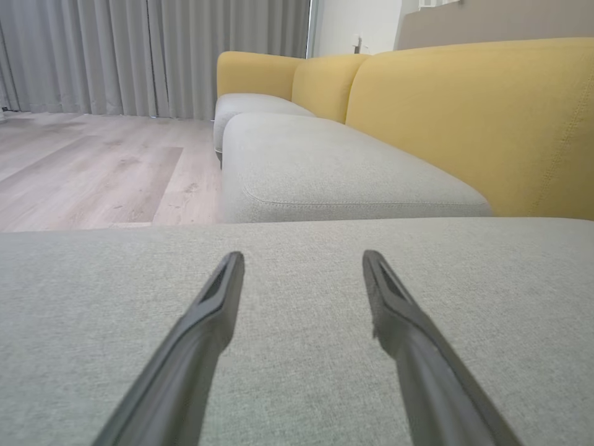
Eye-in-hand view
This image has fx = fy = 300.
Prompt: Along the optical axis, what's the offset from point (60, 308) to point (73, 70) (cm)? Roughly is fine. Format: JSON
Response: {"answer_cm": 268}

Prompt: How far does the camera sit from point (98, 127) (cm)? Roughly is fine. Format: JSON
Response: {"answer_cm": 247}

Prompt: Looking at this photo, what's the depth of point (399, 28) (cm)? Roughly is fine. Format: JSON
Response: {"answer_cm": 161}

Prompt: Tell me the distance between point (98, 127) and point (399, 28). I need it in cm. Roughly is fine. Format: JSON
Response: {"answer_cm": 234}

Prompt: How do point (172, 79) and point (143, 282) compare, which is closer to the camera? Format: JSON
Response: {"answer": "point (143, 282)"}

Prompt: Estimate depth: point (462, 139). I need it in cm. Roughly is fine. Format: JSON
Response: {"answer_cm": 78}

